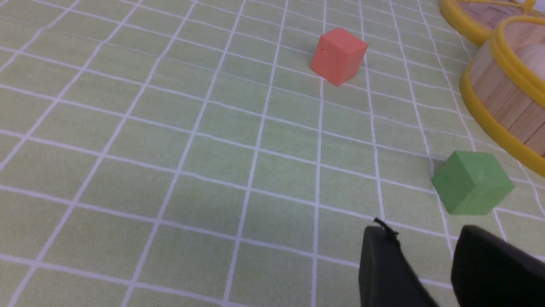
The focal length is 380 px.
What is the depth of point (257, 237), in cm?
23.0
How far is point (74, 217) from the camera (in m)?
0.209
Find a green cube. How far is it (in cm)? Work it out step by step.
Location: (473, 183)
Opposite edges: (442, 202), (499, 162)
Size in the image = √((499 - 442)² + (202 - 162)²) = 70 px
True size ≈ 5.0 cm
Depth = focal length × true size / size in the image = 380 × 5.0 / 70 = 27.1 cm
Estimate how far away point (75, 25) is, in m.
0.332
